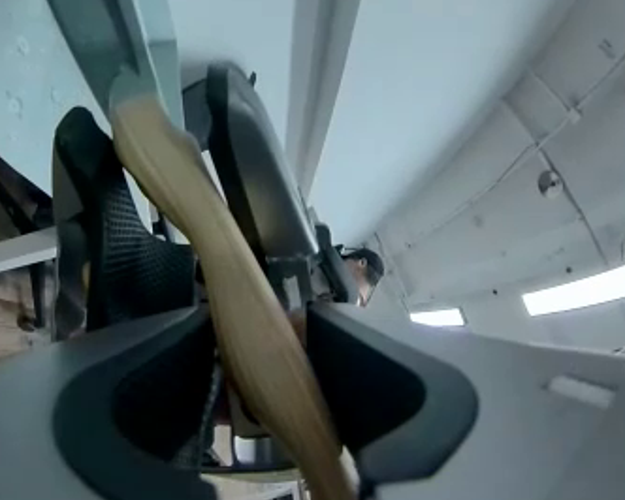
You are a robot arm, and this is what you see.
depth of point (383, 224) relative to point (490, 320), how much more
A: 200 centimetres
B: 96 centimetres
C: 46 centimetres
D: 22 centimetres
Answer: B: 96 centimetres
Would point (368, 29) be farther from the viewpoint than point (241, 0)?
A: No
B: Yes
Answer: B: Yes
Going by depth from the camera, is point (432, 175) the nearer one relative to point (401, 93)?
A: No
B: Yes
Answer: A: No
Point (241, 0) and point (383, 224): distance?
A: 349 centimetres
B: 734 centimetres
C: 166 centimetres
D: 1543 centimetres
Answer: A: 349 centimetres
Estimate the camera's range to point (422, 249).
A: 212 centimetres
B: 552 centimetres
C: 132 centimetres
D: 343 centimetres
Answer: D: 343 centimetres
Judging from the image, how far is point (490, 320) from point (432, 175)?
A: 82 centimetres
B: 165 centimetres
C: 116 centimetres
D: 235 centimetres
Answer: B: 165 centimetres
